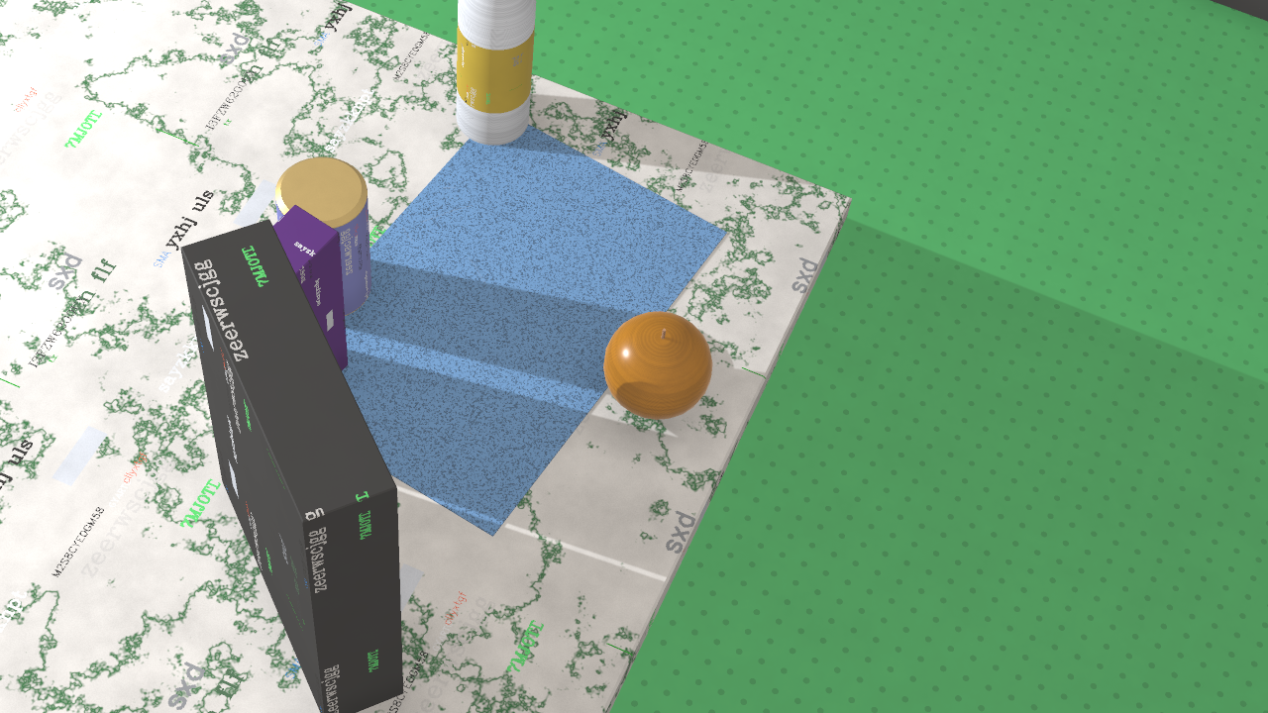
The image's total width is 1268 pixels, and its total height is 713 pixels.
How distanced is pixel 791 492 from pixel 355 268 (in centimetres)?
113.6

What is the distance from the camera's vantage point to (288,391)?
3.755ft

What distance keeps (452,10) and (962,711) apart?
4.144ft

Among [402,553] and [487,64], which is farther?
[487,64]

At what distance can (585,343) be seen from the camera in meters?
1.524

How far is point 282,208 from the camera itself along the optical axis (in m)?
1.422

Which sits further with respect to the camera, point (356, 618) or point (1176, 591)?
point (1176, 591)

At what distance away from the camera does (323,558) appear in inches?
45.04

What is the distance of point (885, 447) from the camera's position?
2.557 m

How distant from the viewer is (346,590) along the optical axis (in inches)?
46.87

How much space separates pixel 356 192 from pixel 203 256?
25.4cm

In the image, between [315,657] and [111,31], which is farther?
[111,31]

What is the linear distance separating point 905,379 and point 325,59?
117.3 centimetres

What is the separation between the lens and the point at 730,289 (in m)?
1.565

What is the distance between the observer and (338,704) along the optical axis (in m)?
1.319

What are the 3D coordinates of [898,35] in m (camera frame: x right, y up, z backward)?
(0.395, 0.479, -2.957)

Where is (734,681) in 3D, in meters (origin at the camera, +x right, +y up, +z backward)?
(0.119, -0.387, -2.359)

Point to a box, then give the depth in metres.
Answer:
(299, 467), 1.118 metres
